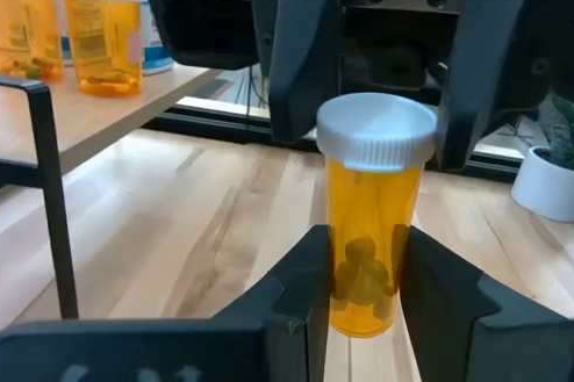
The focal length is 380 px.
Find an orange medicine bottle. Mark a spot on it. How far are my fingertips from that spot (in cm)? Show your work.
Where the fingertips would meet: pixel (364, 242), depth ~ 11.0 cm
Orange medicine bottle: pixel (374, 225), depth ~ 8.3 cm
Forward = object depth - fingertip depth = 8.3 - 11.0 = -2.7 cm
Right of the fingertips ~ 0.0 cm
Down from the fingertips ~ -0.8 cm
Straight-line distance = sqrt(forward**2 + right**2 + down**2) = sqrt((-2.7)**2 + 0.0**2 + (-0.8)**2) = 2.8 cm
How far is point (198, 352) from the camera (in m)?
0.035
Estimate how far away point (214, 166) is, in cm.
49.5
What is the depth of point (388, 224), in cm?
8.4
